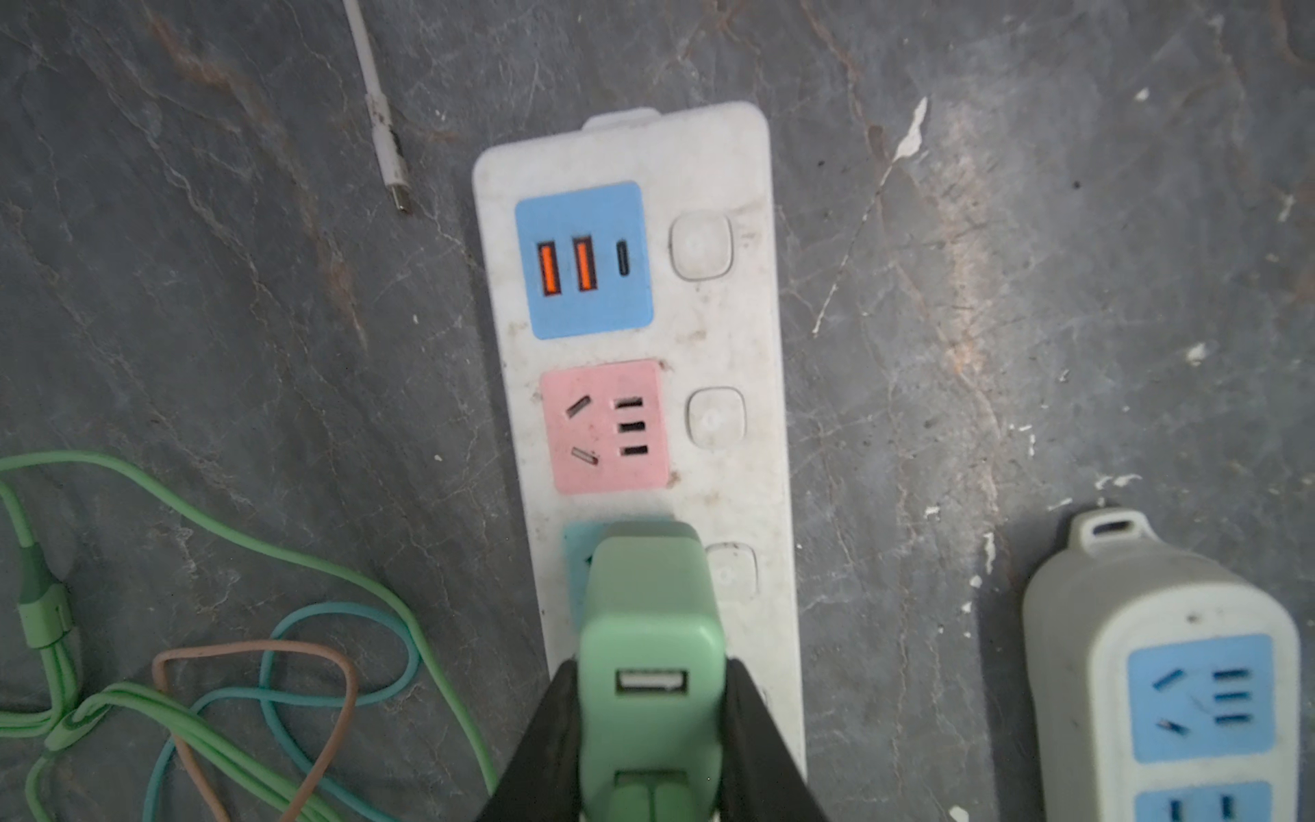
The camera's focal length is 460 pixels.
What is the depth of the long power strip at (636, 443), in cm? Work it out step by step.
Physical size ~ 7.6 cm
Edges: (515, 451), (785, 435)
Size in pixels = sqrt((785 - 515)**2 + (451 - 435)**2) = 270 px
Depth = focal length * physical size / size in pixels = 460 * 7.6 / 270 = 12.9 cm
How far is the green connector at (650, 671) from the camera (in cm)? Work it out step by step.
Physical size ~ 2.5 cm
Edges: (579, 671), (724, 671)
Size in pixels = 724 - 579 = 145 px
Depth = focal length * physical size / size in pixels = 460 * 2.5 / 145 = 7.9 cm
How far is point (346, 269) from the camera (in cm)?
16.0
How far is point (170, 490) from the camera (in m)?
0.185
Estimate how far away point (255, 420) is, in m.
0.175
